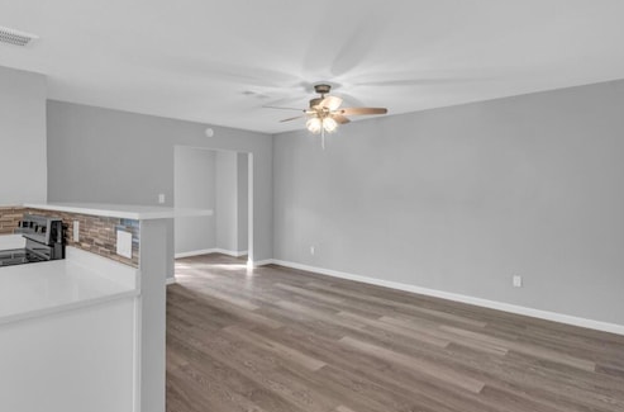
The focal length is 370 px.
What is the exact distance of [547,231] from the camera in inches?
157

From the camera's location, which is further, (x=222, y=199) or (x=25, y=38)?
(x=222, y=199)

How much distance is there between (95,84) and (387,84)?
2923 millimetres

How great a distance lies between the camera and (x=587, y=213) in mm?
3737

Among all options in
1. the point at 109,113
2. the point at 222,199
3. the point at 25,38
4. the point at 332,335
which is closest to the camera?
the point at 25,38

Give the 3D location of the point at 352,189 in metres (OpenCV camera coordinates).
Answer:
(0.61, -0.26, 5.63)

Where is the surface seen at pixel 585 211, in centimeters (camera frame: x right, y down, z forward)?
(275, 5, 375)

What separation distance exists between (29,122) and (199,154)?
15.2 ft

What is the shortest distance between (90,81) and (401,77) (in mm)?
3016

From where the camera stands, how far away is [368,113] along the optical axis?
3.36 metres

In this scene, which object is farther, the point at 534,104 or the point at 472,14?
the point at 534,104

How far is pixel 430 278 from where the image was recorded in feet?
16.0

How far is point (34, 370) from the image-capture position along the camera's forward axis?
147 cm

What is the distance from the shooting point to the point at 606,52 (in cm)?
283

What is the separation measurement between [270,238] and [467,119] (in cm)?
393

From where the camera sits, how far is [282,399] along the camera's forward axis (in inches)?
99.2

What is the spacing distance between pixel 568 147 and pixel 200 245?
21.5 ft

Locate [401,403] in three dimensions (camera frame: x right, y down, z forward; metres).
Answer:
(0.59, 1.28, 2.48)

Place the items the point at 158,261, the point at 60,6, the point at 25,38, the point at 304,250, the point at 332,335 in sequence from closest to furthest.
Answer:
the point at 158,261
the point at 60,6
the point at 25,38
the point at 332,335
the point at 304,250

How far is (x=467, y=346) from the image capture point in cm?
335

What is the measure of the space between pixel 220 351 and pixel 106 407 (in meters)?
1.60

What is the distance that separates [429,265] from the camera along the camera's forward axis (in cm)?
486
